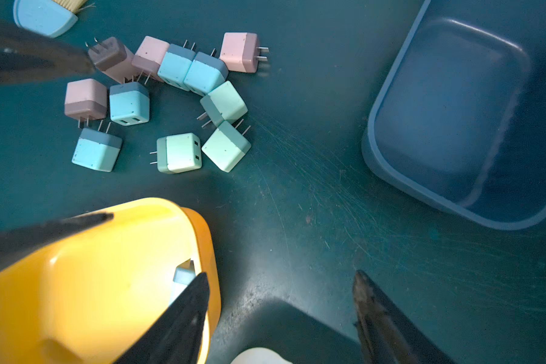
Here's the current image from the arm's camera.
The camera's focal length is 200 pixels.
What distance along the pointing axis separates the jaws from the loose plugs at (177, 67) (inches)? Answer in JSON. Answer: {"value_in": 9.4}
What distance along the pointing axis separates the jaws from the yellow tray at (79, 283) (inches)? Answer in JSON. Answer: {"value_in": 4.2}
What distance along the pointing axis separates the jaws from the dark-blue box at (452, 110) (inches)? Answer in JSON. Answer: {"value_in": 7.9}
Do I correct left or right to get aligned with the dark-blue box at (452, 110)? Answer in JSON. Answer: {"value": "right"}
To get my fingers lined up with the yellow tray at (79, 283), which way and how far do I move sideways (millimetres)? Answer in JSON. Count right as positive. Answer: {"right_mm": -247}
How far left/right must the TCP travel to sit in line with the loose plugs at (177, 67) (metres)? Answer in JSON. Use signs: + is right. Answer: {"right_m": -0.135}
